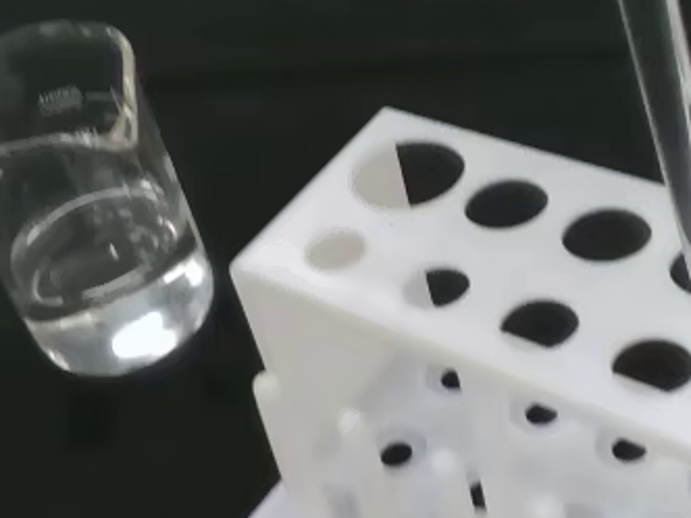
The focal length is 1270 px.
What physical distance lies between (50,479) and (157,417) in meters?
0.037

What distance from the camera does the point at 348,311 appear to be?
30.5cm

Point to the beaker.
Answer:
(69, 225)

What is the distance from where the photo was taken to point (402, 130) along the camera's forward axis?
0.352 m

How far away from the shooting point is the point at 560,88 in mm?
498

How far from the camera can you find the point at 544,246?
0.999 ft

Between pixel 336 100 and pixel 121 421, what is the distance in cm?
17.2

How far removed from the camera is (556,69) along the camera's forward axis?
0.508 metres

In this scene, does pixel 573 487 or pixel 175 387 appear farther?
pixel 175 387

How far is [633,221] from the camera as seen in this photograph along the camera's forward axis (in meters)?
0.312

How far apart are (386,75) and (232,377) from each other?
16.8cm

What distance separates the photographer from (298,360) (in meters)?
0.341

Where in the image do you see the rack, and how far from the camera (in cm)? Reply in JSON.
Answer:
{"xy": [623, 412], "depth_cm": 26.4}

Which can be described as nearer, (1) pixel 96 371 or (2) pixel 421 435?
(2) pixel 421 435

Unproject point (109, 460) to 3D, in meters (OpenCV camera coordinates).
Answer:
(-0.074, 0.063, 0.406)

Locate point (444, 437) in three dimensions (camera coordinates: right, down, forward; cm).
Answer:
(2.9, 5.3, 37.5)

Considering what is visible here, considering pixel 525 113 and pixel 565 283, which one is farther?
pixel 525 113

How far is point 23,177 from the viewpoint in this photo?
380 millimetres

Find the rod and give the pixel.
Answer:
(683, 173)

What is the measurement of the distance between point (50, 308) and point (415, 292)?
0.153m
